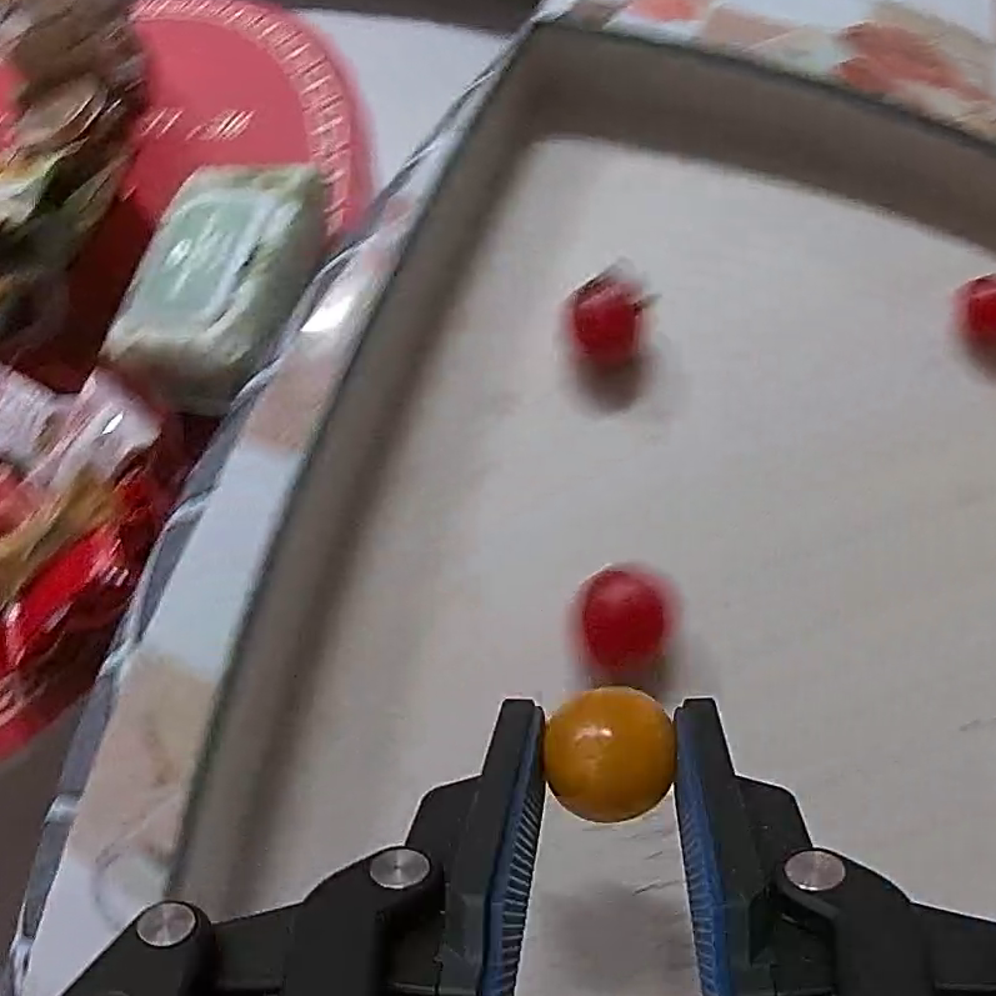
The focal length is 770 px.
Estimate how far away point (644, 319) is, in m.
0.196
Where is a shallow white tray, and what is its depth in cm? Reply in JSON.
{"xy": [911, 565], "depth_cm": 19.5}
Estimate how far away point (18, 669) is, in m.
0.314
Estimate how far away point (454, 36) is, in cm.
101.2
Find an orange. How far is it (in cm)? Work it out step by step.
Position in the image: (612, 756)
Edge pixels: (609, 686), (609, 821)
Span in pixels = 821 − 686 = 135 px
Physical span ≈ 2.1 cm
Depth = focal length × physical span ÷ span in pixels = 770 × 2.1 ÷ 135 = 12.0 cm
